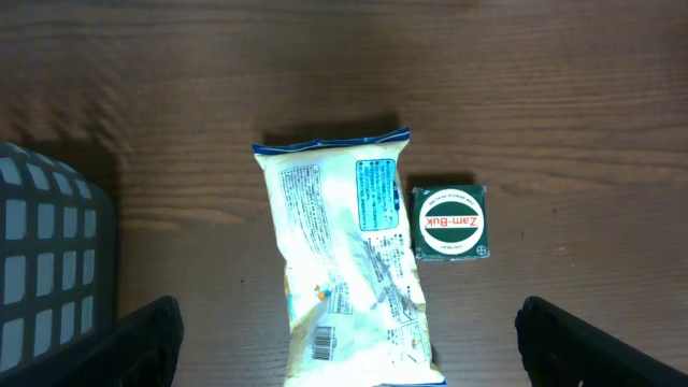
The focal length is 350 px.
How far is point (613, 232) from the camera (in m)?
0.320
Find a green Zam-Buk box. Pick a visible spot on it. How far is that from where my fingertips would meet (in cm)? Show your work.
Where the fingertips would meet: pixel (343, 317), depth ~ 9.5 cm
Green Zam-Buk box: pixel (449, 218), depth ~ 29.8 cm
Ahead = object depth - fingertip depth = 29.8 - 9.5 = 20.3 cm
Right of the fingertips ~ 8.9 cm
Down from the fingertips ~ -1.3 cm
Total distance = sqrt(ahead**2 + right**2 + down**2) = sqrt(20.3**2 + 8.9**2 + (-1.3)**2) = 22.2 cm
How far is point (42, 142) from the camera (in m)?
0.331
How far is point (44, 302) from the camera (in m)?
0.219
